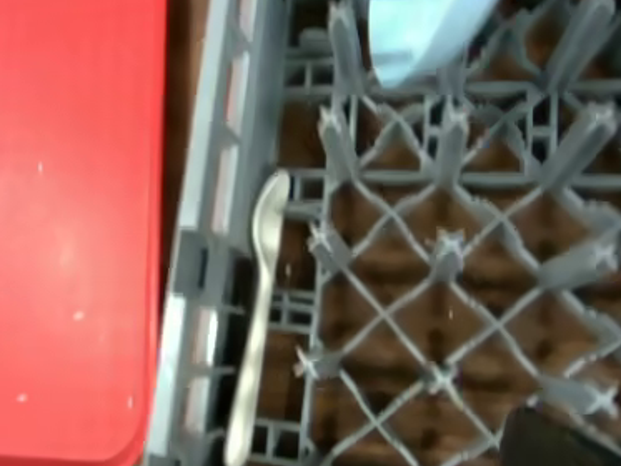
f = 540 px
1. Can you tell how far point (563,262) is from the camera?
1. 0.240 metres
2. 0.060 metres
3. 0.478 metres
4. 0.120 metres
1
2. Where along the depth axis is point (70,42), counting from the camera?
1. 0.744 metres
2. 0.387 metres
2
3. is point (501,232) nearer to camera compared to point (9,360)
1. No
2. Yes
2
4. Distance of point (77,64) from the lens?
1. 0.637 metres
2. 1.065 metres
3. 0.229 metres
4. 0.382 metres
4
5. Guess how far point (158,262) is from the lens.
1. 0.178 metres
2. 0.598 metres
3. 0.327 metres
3
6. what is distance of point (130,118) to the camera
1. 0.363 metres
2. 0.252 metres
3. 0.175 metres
1
